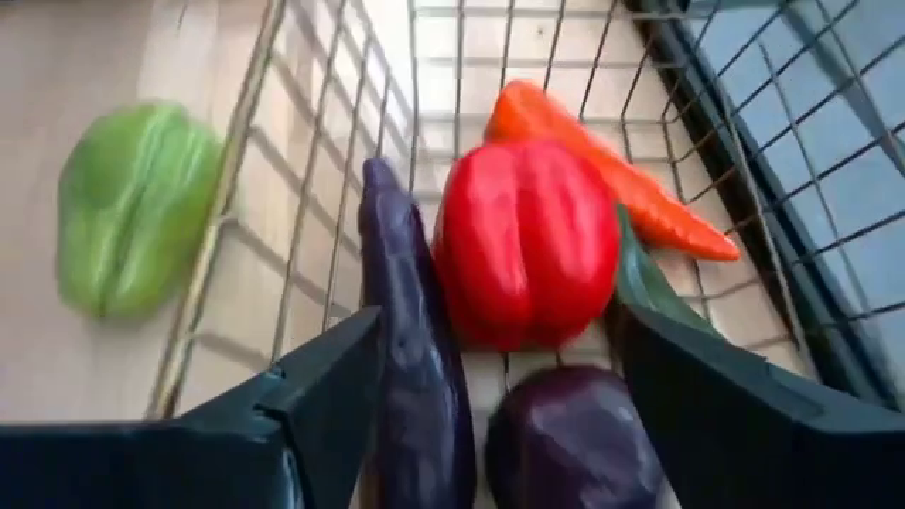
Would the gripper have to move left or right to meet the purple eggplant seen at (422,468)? left
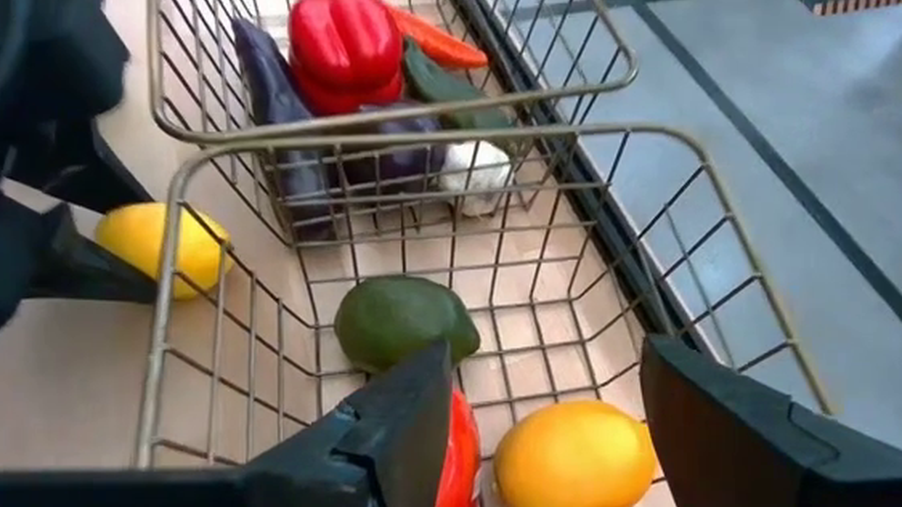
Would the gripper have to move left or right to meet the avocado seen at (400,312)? left
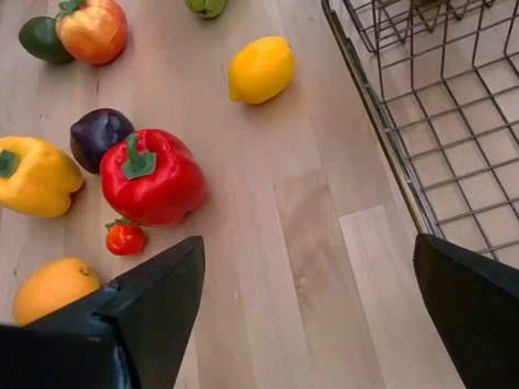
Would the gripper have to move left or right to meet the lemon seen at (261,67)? left
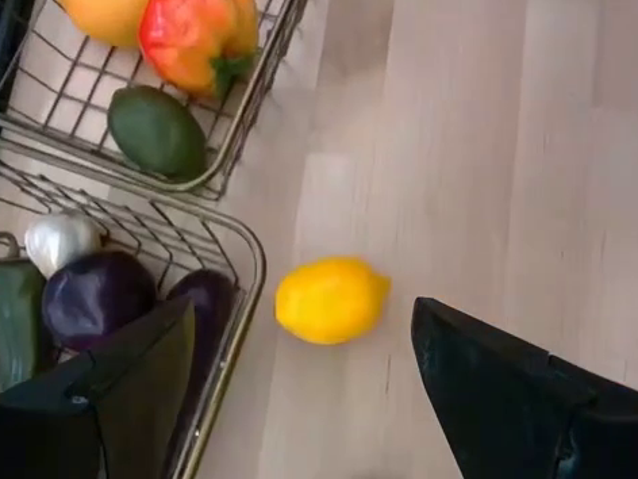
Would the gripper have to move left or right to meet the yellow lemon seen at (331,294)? right
